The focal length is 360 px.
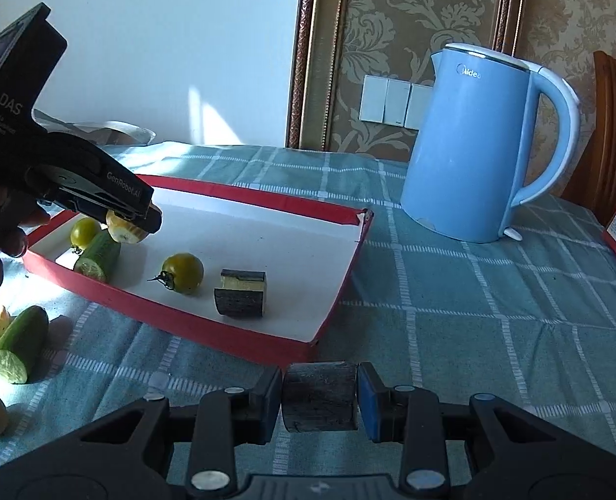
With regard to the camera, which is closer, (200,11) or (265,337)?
(265,337)

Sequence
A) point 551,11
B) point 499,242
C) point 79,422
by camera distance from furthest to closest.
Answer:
point 551,11
point 499,242
point 79,422

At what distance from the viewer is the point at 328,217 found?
380 millimetres

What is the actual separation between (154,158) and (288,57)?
33.2 cm

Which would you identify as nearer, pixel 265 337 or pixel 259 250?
pixel 265 337

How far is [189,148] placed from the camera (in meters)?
0.608

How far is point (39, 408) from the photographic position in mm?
186

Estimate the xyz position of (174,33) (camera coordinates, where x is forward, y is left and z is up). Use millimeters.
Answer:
(657, 288, 475)

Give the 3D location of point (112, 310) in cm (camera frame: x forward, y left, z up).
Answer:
(27.4, 16.4, -4.7)

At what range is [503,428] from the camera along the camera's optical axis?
6.5cm

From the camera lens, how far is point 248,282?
26.4 centimetres

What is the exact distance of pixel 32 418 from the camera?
17.8 cm

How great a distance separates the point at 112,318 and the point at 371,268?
24.2cm

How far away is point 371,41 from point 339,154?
0.227 m

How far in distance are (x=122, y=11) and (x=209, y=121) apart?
1.178 feet

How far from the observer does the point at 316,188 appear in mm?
500

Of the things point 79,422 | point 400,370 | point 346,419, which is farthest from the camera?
point 400,370

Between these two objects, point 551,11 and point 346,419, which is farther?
point 551,11

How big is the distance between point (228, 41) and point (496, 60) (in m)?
0.549

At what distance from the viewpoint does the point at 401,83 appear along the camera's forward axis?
2.032 ft

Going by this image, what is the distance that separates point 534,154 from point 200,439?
85.9cm

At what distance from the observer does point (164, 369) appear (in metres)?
0.233

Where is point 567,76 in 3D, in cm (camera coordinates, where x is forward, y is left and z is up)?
(60.2, -57.0, 40.9)
